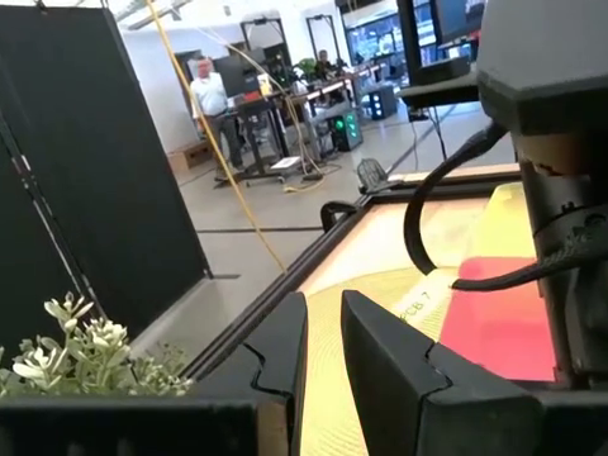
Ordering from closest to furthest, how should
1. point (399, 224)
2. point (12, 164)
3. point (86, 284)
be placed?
point (399, 224) → point (12, 164) → point (86, 284)

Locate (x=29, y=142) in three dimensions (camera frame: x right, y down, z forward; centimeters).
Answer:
(-130.4, -40.7, 187.2)

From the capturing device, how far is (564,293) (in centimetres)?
16.3

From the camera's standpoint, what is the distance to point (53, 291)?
1900 mm

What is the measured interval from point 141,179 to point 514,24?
2570mm

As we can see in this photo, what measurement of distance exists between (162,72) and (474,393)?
19.468 ft

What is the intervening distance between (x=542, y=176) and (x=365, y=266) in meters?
0.439

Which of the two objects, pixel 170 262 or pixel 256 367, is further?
pixel 170 262

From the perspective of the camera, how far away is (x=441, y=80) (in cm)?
118.4

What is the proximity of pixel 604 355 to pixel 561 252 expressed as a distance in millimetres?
39

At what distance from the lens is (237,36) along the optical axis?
5.338 metres

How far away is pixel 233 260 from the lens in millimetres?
3075

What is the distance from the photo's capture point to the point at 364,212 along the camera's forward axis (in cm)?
79.0

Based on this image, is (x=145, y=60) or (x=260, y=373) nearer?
(x=260, y=373)

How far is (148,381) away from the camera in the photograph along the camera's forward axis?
18.3cm

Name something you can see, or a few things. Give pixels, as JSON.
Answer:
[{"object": "person", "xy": [210, 94]}]

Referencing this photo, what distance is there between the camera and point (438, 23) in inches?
42.54

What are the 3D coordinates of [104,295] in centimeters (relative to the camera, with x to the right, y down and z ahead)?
(-108.0, 36.7, 215.2)
